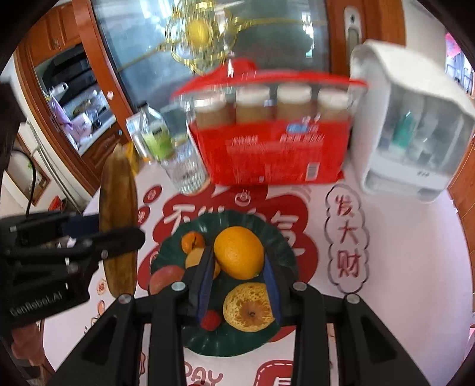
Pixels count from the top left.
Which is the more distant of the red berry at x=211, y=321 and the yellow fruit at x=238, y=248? the red berry
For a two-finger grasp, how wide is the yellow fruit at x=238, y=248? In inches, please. 1.2 inches
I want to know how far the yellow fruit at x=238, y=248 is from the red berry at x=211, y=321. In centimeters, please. 16.8 centimeters
